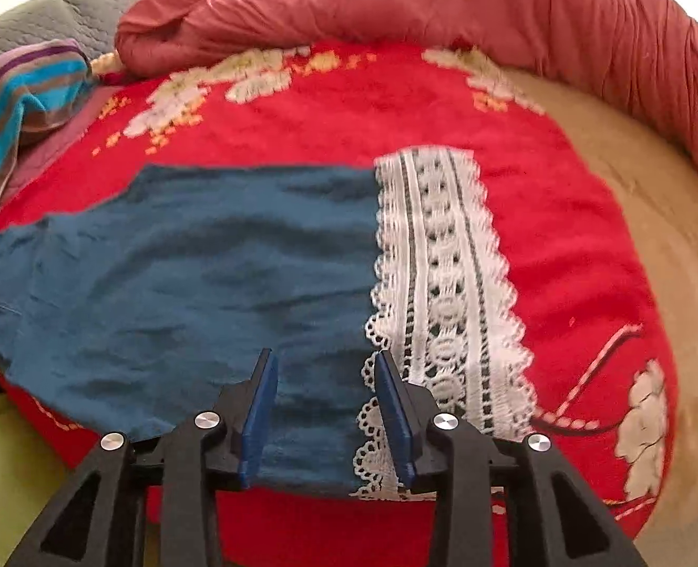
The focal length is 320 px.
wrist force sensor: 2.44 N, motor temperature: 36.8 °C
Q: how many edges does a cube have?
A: 12 edges
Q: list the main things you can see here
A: blue cloth with white lace, red floral blanket, pink-red bedding, striped cloth, black gripper
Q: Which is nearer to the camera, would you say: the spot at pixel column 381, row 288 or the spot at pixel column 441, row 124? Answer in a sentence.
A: The spot at pixel column 381, row 288 sits closer.
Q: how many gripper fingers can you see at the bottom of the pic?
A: two
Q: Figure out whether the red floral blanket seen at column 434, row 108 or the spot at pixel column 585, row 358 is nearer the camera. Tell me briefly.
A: the spot at pixel column 585, row 358
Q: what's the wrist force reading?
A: 2.44 N
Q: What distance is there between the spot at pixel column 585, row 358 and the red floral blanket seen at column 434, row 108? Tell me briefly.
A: Somewhere around 28.3 centimeters.
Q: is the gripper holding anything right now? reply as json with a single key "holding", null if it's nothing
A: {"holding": null}
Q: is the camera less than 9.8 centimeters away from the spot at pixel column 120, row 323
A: no
